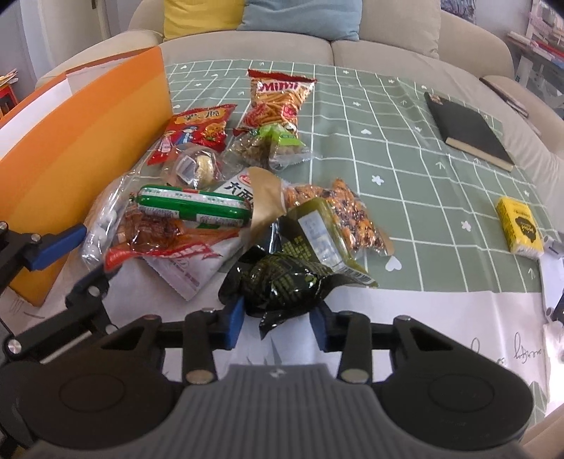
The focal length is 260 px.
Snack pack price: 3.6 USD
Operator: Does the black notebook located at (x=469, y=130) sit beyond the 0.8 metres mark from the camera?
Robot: No.
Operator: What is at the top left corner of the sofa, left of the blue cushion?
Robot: It is a yellow cushion.
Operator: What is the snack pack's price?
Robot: The snack pack costs 3.6 USD.
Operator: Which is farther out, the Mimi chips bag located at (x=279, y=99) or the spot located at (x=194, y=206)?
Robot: The Mimi chips bag.
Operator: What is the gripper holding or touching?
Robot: The gripper is holding a crumpled, dark, shiny wrapper.
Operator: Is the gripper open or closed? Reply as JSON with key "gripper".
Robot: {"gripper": "closed"}
